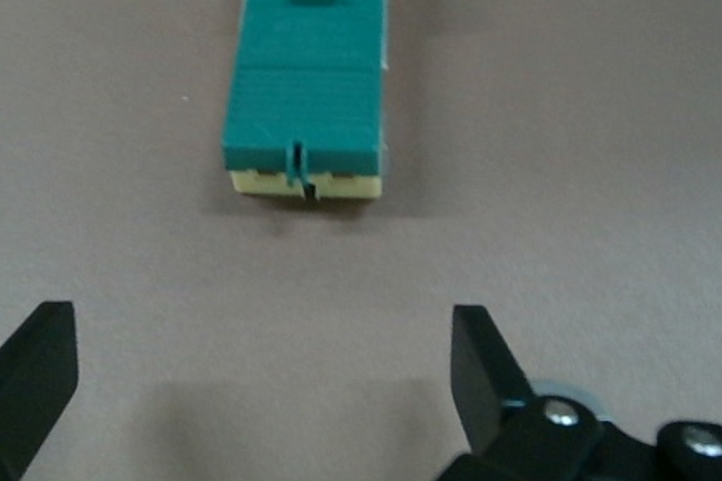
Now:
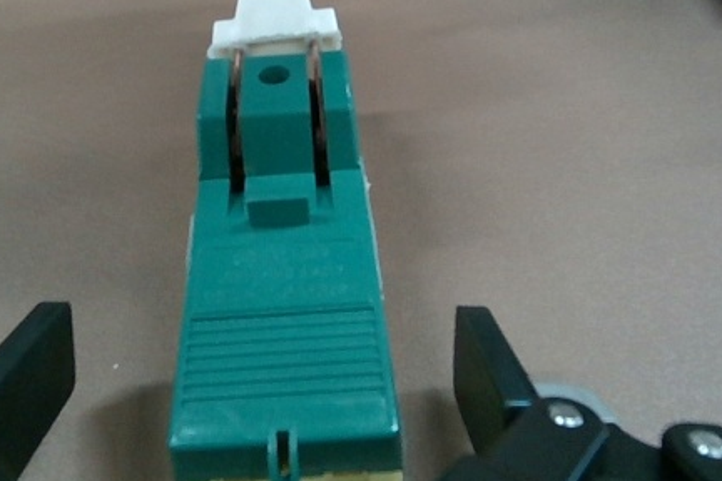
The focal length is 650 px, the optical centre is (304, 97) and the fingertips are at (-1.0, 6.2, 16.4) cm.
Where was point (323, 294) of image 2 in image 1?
[338, 57]
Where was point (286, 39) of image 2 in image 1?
out of view
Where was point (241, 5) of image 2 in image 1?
out of view
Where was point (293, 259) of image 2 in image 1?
[319, 30]
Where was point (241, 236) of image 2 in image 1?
[281, 10]
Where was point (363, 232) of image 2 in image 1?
[375, 16]
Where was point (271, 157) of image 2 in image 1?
out of view
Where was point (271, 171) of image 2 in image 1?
out of view
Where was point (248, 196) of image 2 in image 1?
out of view
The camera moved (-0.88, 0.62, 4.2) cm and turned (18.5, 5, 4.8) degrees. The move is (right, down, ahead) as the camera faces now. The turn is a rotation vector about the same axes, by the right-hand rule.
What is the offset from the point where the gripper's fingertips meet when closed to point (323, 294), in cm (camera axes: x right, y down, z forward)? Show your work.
In image 1: (338, 57)
Lens distortion: small
Without the rotation = (338, 57) rotated by (-18.5, -5, -4.8) degrees = (286, 270)
Disparity in x = 286 - 323 = -37 px
Pixels from centre = 286 - 304 = -18 px
Depth = (focal length * move right - pixels from centre * move ahead) / disparity = (650 * (-0.88) - (-18) * 4.2) / (-37) = (-572 - (-75.6)) / (-37) = -496.4 / (-37) = 13.4 cm
Right of the camera = (x - centre x) * depth / focal length = (323 - 304) * 13.4 / 650 = 0.4 cm
Down from the camera = (y - centre y) * depth / focal length = (294 - 97) * 13.4 / 650 = 4.1 cm
From the fingertips = (right, down, depth) - fingertips = (0.4, 4.1, 13.4) - (-1.0, 6.2, 16.4) = (1.4, -2.1, -3.0) cm
If I closed now, would that point be between the fingertips? no
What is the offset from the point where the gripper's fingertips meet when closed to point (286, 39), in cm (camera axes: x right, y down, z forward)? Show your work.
In image 1: out of view, so can't triangulate
Depth: about 18.7 cm
Right of the camera = (x - centre x) * depth / focal length = (286 - 304) * 18.7 / 650 = -0.5 cm
Down from the camera = (y - centre y) * depth / focal length = (39 - 97) * 18.7 / 650 = -1.7 cm
From the fingertips = (right, down, depth) - fingertips = (-0.5, -1.7, 18.7) - (-1.0, 6.2, 16.4) = (0.5, -7.9, 2.3) cm
If I closed now, would that point be between the fingertips? no
